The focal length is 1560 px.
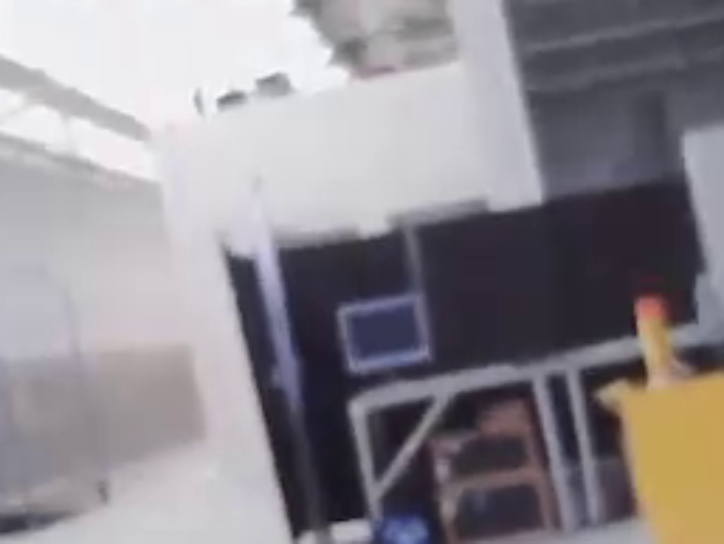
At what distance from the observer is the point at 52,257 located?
844.4 centimetres

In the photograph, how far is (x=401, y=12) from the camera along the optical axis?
7.96m

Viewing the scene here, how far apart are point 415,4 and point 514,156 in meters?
1.70

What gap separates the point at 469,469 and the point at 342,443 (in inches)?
21.80

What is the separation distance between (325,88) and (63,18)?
176.1cm

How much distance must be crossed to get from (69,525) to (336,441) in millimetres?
2324

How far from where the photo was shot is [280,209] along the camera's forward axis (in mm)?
7412

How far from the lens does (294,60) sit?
8.13 meters

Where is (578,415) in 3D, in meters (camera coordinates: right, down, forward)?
(0.875, 0.586, 6.247)

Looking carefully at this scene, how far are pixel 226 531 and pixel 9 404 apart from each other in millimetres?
1415

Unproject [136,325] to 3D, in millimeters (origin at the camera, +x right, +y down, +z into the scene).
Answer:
(-1268, 307, 8711)

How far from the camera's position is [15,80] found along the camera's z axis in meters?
8.24

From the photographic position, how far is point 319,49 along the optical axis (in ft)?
26.58

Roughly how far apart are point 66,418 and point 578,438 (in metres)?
3.20

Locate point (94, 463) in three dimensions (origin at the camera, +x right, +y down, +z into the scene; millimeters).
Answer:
(-1457, 1054, 8335)

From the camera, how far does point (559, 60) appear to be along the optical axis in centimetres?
653.4

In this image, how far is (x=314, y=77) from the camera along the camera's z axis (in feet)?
26.57

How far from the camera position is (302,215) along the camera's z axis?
24.231 feet
